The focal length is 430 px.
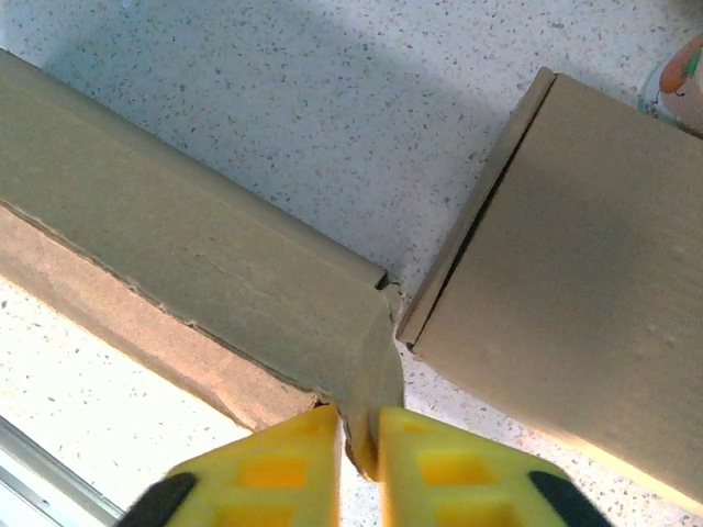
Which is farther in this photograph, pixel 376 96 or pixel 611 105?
pixel 376 96

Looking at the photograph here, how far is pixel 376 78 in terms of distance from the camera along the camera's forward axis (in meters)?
0.27

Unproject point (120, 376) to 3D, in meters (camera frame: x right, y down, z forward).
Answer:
(-0.155, 0.072, 0.284)

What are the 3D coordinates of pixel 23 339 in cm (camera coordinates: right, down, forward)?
(-22.5, 4.9, 29.0)

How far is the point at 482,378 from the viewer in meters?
0.21

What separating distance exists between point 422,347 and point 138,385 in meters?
0.19

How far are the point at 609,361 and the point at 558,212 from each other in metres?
0.08

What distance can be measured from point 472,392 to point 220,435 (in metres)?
0.16

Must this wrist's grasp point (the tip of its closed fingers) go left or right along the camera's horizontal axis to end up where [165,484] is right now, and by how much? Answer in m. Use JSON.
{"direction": "left", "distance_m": 0.028}

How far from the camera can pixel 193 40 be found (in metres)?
0.28

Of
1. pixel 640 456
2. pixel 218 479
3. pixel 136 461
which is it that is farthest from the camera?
pixel 136 461

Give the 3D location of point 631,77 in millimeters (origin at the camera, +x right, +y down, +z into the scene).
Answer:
(170, -117, 261)

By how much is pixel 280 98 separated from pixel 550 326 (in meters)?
0.21

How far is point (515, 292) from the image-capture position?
21.2 centimetres

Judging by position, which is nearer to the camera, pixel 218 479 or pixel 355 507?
pixel 218 479

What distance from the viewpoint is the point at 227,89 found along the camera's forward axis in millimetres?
282

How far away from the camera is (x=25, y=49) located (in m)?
0.29

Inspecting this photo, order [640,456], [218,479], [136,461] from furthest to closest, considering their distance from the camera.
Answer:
1. [136,461]
2. [640,456]
3. [218,479]

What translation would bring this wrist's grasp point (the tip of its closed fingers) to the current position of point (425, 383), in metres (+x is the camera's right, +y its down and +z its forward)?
(0.044, 0.038, 0.175)

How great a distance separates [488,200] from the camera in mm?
218

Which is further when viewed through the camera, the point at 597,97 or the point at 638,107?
the point at 638,107

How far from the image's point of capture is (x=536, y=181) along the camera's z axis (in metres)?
0.21

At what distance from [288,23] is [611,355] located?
10.73 inches

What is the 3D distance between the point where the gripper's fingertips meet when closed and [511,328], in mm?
141

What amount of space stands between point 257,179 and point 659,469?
26.9 cm

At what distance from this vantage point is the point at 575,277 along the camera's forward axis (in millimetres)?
209

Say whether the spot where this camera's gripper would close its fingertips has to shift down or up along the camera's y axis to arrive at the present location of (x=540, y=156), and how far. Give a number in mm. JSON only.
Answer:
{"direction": "up", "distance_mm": 90}
